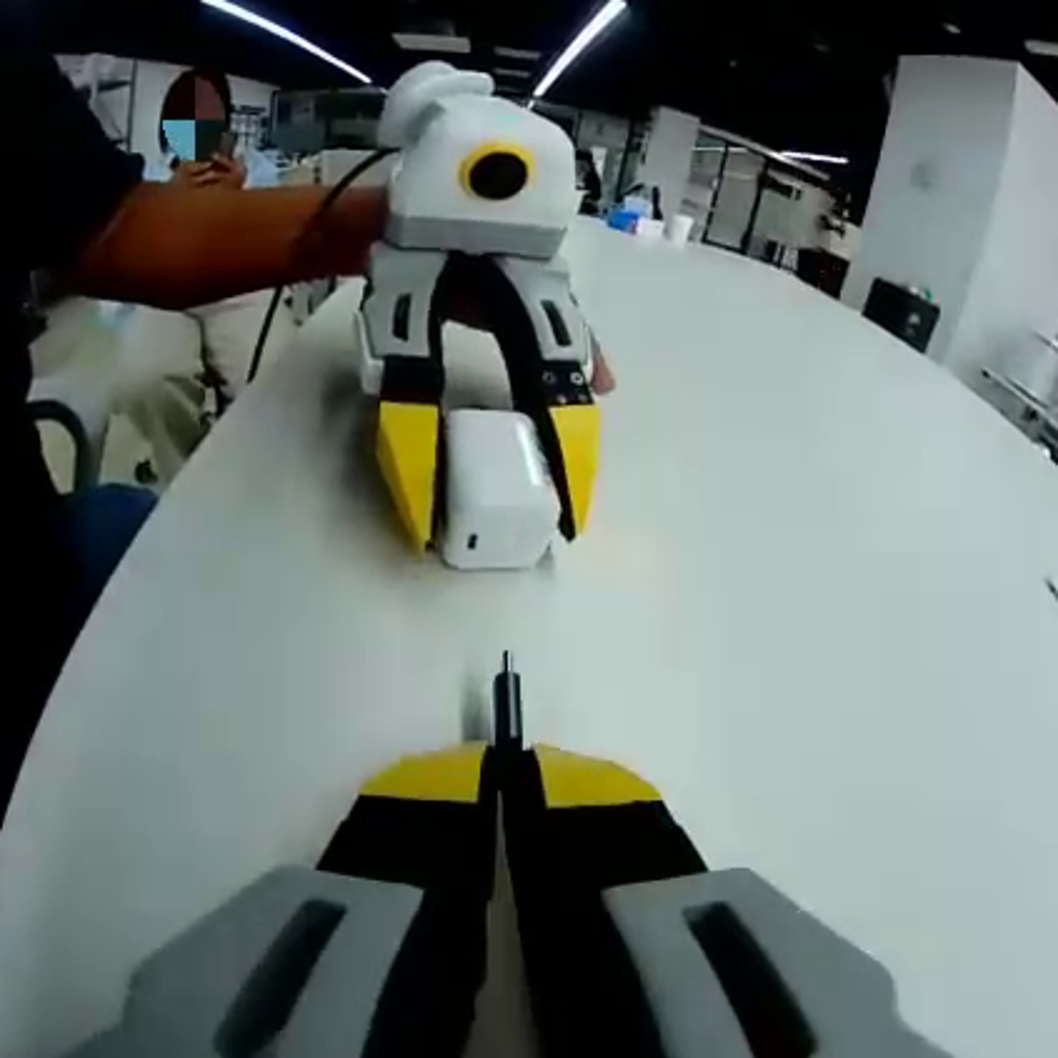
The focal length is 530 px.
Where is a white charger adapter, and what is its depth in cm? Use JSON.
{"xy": [498, 483], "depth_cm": 16.9}
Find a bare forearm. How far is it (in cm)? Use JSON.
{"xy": [176, 248], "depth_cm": 25.4}
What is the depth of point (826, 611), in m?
0.196
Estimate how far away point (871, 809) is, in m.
0.123
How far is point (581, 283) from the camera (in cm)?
59.0
